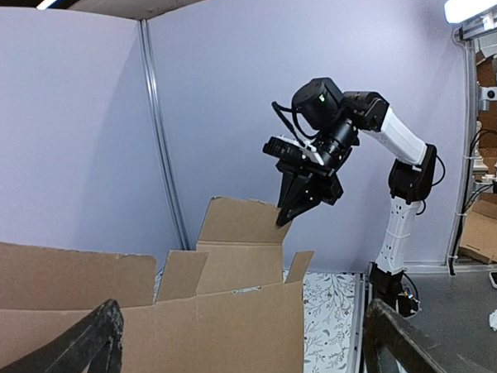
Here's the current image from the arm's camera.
**Depth to the box @ column 225, row 318, please. Use cm.**
29.6cm

**Looking at this frame, should the TCP go left to align with the box @ column 225, row 318?**
Yes

